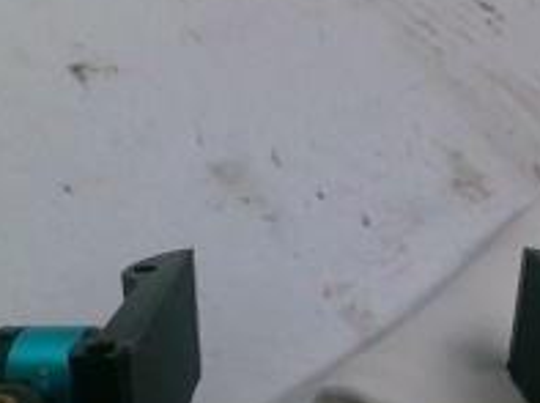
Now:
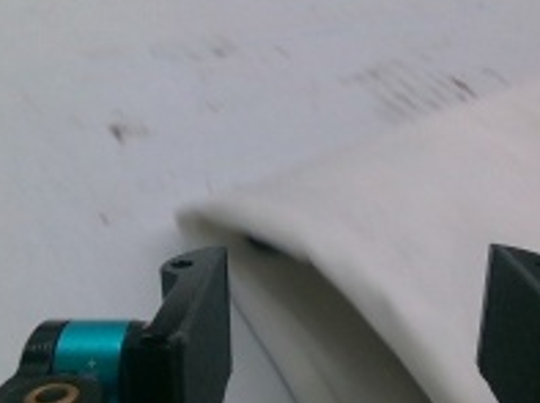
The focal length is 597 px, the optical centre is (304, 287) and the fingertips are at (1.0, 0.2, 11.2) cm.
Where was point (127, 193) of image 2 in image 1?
[95, 152]
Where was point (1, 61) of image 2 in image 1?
out of view
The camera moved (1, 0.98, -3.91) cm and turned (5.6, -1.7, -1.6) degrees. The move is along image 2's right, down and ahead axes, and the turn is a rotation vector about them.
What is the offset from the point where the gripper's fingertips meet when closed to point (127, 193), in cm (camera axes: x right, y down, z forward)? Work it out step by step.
Match in image 1: (95, 152)
Lens distortion: small
Corrected for the turn = (95, 152) rotated by (-5.6, 1.7, 1.6) degrees = (121, 208)
Parallax in y = 208 − 193 = 15 px
Pixels from centre = 208 − 287 = -79 px
Depth = (focal length × move down − pixels from centre × move ahead) / parallax = (597 × 0.98 − (-79) × (-3.91)) / 15 = (585.06 − 308.89) / 15 = 276.17 / 15 = 18.4 cm
Right of the camera = (x − centre x) × depth / focal length = (127 − 304) × 18.4 / 597 = -5.5 cm
Down from the camera = (y − centre y) × depth / focal length = (193 − 287) × 18.4 / 597 = -2.9 cm
From the fingertips = (right, down, depth) − fingertips = (-5.5, -2.9, 18.4) − (1.0, 0.2, 11.2) = (-6.5, -3.1, 7.2) cm
Would closing now pinch that exact spot? no
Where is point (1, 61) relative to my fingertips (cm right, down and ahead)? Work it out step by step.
Match in image 1: out of view, so can't triangulate
Estimated depth ≈ 21.6 cm
Right of the camera ≈ -11.1 cm
Down from the camera ≈ -8.3 cm
From the fingertips = (right, down, depth) − fingertips = (-11.1, -8.3, 21.6) − (1.0, 0.2, 11.2) = (-12.1, -8.5, 10.4) cm
Would closing now pinch that exact spot? no
